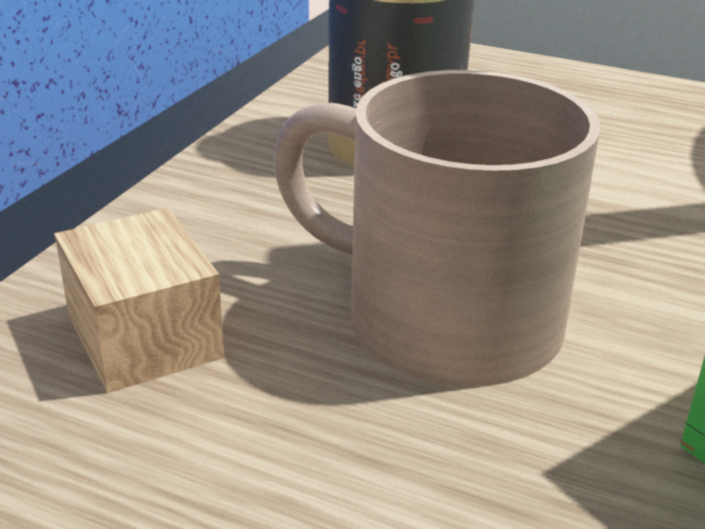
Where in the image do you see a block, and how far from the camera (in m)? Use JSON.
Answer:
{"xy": [141, 297], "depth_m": 0.287}

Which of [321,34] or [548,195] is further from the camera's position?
[321,34]

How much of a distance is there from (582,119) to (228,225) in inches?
5.94

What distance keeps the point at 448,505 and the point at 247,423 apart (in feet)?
0.213

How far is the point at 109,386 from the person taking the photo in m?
0.297

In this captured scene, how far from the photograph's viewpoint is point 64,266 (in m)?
0.312

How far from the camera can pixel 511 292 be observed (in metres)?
0.287

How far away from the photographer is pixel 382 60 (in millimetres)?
399

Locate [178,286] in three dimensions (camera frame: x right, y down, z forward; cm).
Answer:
(-5.2, 0.7, 29.2)

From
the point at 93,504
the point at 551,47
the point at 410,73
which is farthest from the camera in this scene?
the point at 551,47

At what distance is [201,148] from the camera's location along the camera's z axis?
17.45 inches

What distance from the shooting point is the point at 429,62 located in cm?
40.0

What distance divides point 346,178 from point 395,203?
14.4 cm

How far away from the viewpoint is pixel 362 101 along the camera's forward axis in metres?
0.301

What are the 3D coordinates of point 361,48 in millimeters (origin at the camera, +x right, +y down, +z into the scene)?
(4, -89, 400)

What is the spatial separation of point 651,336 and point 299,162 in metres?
0.134

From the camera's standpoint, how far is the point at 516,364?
304 mm
